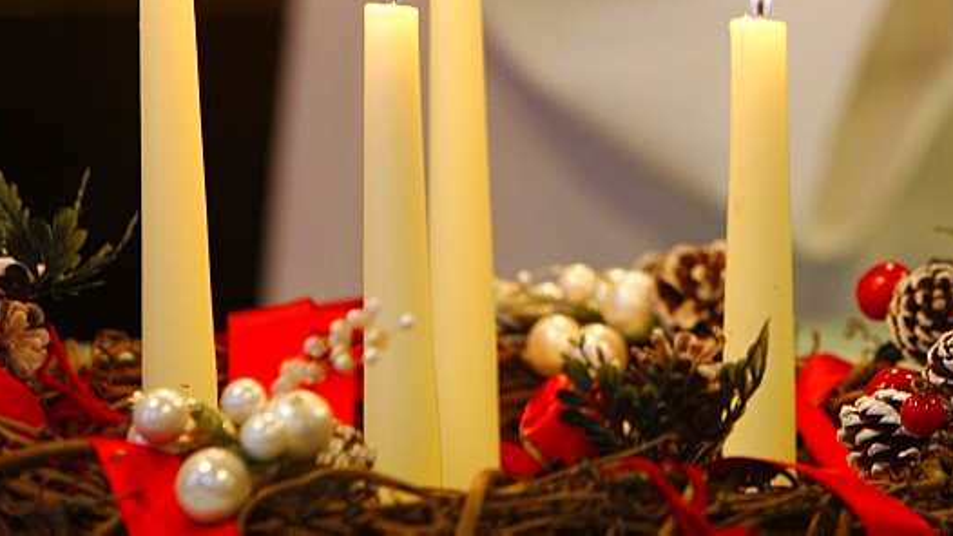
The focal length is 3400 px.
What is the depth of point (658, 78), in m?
2.175
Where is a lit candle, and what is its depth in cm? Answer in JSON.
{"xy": [461, 183], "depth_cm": 118.9}
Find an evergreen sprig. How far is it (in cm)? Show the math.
Position in the image: (664, 397)
Opposite edges: (564, 413), (763, 377)
Size in the image = √((763 - 564)² + (413 - 377)²) = 202 px
Physical size ≈ 6.7 cm
Depth = focal length × physical size / size in the image = 3400 × 6.7 / 202 = 112.8 cm
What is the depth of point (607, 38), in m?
2.201
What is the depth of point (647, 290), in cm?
134.0
